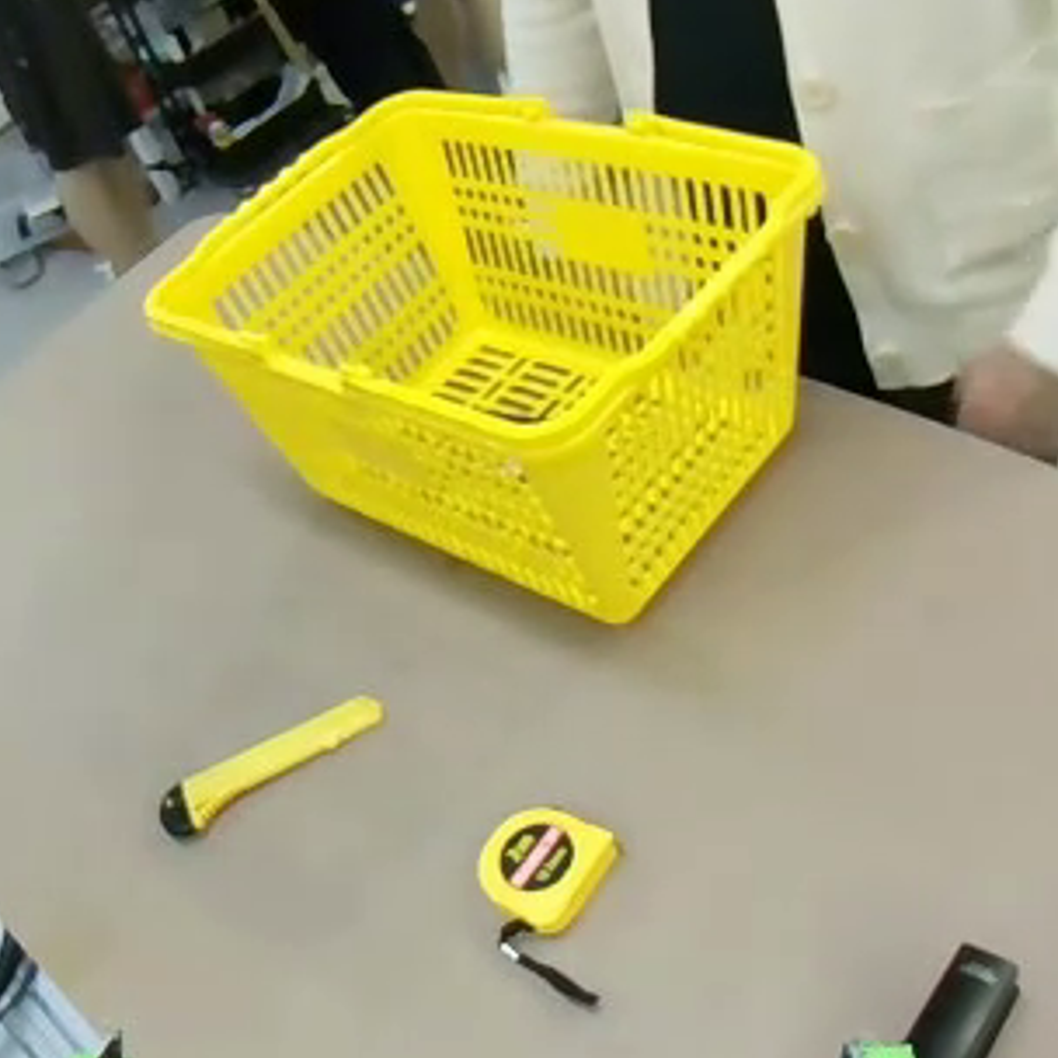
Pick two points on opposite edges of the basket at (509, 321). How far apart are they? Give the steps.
Actual size: about 27.9 cm
Edge pixels: (395, 528), (579, 122)
Size in pixels = sqrt((579 - 395)^2 + (528 - 122)^2) = 446 px
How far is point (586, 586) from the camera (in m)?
0.681
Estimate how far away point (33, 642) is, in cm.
88.6
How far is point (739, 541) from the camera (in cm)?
73.4
